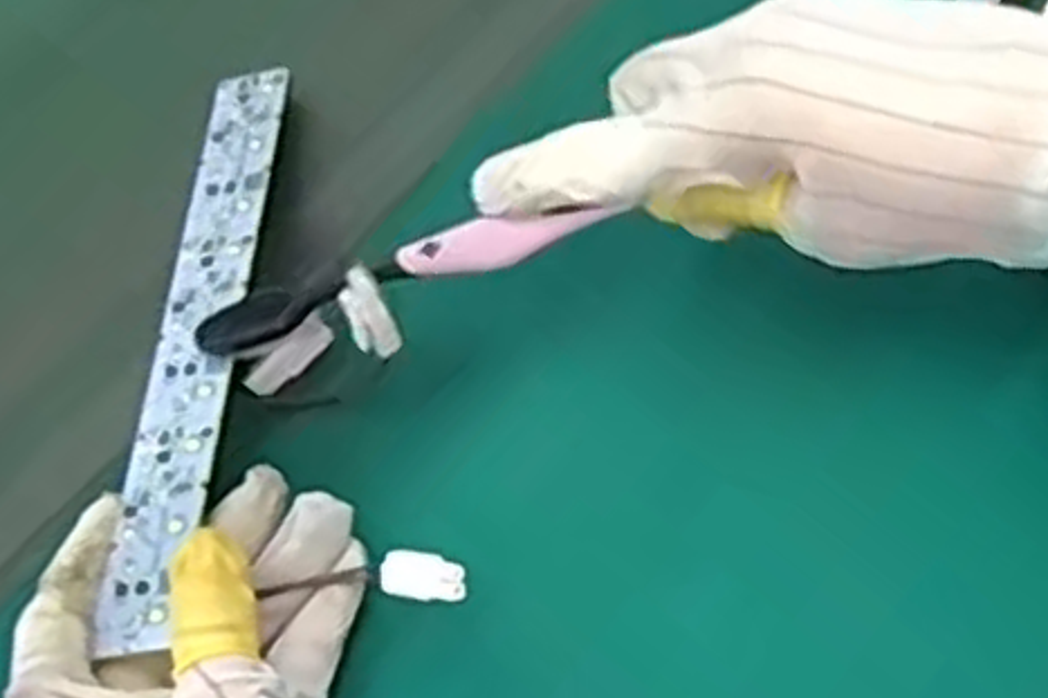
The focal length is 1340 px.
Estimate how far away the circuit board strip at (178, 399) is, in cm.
37.2
